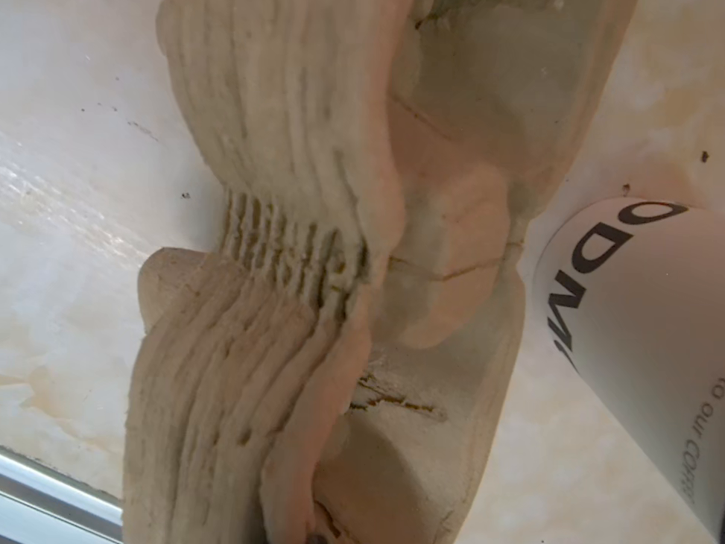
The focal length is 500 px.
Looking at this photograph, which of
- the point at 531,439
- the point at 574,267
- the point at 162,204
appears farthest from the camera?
the point at 531,439

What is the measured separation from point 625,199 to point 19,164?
0.215 meters

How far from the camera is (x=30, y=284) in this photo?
0.163m

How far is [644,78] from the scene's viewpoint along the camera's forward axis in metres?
0.194

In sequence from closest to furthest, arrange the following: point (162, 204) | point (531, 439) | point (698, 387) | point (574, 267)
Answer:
point (698, 387) → point (162, 204) → point (574, 267) → point (531, 439)

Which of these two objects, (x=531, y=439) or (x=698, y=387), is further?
(x=531, y=439)

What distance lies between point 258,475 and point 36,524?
0.618 feet

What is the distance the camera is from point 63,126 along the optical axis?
14.9 cm

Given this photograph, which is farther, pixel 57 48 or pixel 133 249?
pixel 133 249

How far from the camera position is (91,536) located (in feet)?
0.689

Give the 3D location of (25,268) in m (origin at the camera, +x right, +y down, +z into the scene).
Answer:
(-0.119, -0.001, 0.161)

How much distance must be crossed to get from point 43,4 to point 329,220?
12.1 centimetres

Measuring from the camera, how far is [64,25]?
140mm

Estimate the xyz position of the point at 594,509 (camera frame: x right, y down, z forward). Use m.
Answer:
(0.116, 0.114, 0.276)

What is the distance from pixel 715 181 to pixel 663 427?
116 millimetres

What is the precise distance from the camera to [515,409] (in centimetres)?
23.8

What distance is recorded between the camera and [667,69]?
195 mm

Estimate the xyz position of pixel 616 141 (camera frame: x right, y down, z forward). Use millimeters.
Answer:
(91, -45, 200)

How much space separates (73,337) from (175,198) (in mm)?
65

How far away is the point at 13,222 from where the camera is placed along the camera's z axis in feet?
0.508

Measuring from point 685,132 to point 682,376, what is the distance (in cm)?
10.6

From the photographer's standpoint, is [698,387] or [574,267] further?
[574,267]

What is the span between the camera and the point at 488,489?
25.3 centimetres
